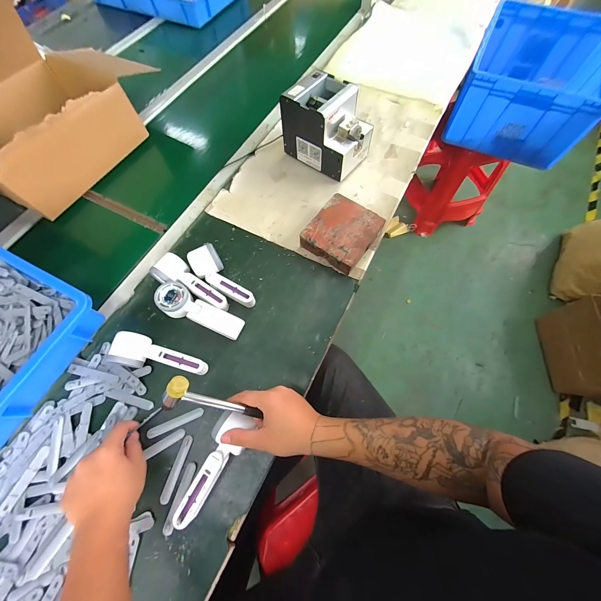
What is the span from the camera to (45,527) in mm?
401

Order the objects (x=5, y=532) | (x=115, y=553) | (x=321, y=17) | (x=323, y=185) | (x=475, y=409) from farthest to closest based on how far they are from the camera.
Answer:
(x=321, y=17), (x=475, y=409), (x=323, y=185), (x=5, y=532), (x=115, y=553)

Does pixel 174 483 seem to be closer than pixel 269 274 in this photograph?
Yes

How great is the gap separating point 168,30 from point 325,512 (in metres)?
1.594

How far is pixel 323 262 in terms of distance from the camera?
0.572 meters

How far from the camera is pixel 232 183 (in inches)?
25.97

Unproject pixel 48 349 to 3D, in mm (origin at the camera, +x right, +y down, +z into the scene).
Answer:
(-395, 77, 414)

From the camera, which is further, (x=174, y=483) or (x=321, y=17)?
(x=321, y=17)

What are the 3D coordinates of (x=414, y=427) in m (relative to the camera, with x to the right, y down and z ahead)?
(0.149, 0.167, 0.345)

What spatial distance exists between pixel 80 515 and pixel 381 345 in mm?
1179

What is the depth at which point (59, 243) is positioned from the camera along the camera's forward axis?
67.2 cm

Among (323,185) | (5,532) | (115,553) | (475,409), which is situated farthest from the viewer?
(475,409)

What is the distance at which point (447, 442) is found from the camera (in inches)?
12.71

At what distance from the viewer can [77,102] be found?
56.6cm

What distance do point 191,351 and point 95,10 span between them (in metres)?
1.494

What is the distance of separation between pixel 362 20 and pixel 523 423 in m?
1.660

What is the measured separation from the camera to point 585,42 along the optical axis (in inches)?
37.44

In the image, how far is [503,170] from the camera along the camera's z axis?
1165 mm

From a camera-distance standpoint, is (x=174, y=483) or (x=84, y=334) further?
(x=84, y=334)

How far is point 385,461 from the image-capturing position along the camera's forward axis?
1.107 feet

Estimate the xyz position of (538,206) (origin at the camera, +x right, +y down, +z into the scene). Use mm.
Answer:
(1338, -527, 1481)

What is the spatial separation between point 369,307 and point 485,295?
1.848 ft

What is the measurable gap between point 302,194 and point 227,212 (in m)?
0.189
